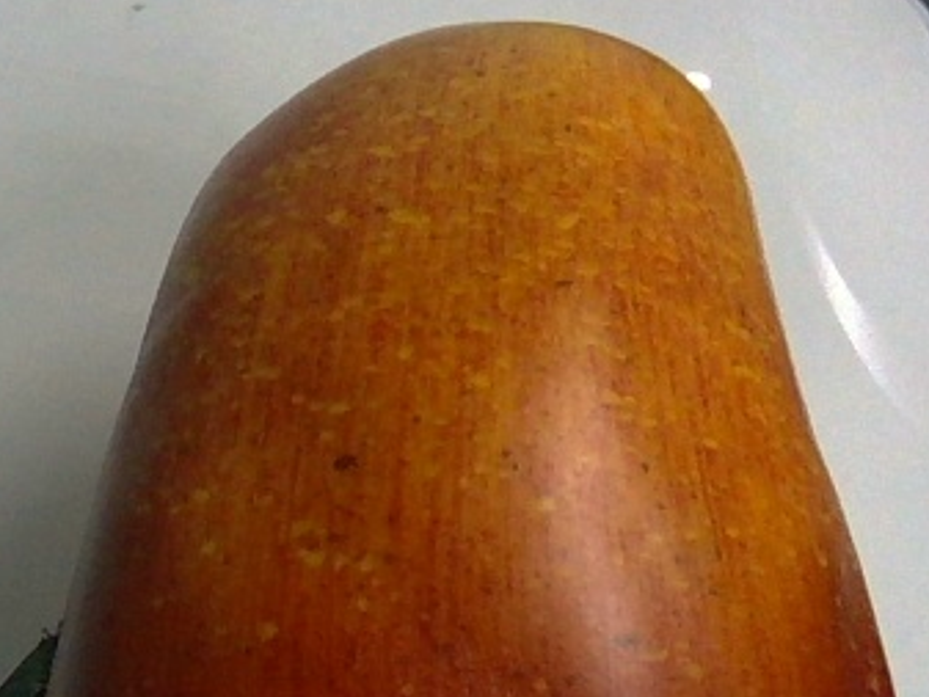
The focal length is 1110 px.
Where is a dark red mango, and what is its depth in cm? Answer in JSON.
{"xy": [503, 577], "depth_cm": 5.9}
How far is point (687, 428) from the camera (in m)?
0.065
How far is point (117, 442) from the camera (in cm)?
7.4
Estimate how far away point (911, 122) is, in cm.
23.0
